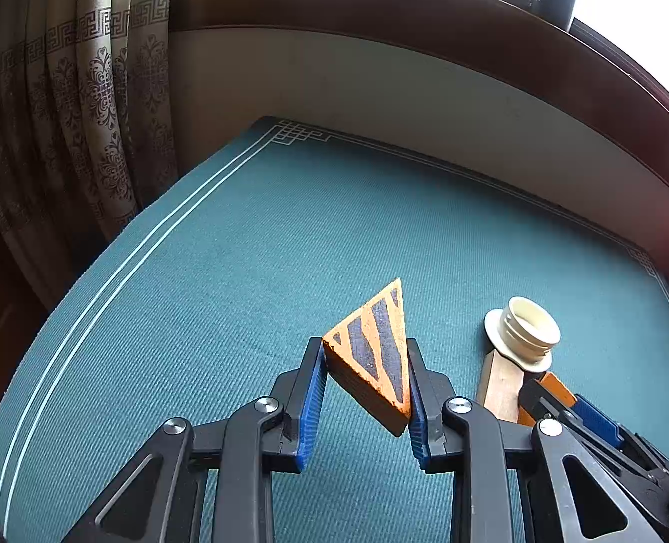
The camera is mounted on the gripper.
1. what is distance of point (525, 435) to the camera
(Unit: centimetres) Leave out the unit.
6
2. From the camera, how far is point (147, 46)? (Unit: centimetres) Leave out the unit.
33
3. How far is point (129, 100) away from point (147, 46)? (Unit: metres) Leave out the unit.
0.11
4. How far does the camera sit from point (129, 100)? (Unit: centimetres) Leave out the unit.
39
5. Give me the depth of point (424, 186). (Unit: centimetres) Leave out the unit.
35
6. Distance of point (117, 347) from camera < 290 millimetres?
Yep
